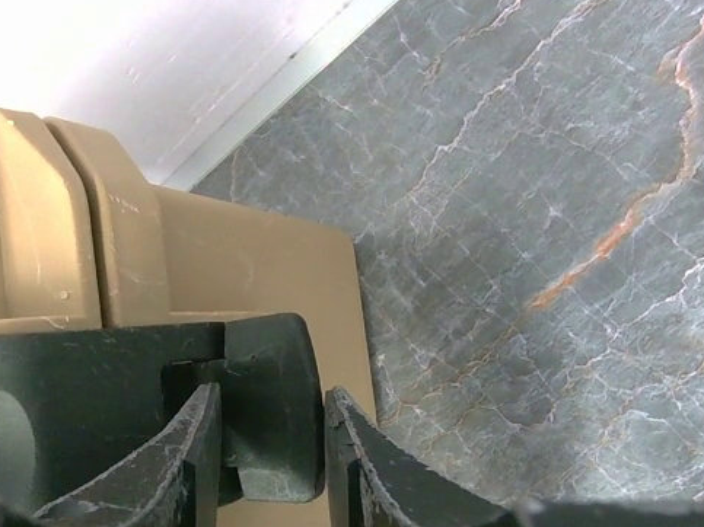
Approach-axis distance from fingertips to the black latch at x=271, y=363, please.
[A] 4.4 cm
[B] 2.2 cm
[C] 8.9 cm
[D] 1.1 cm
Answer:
D
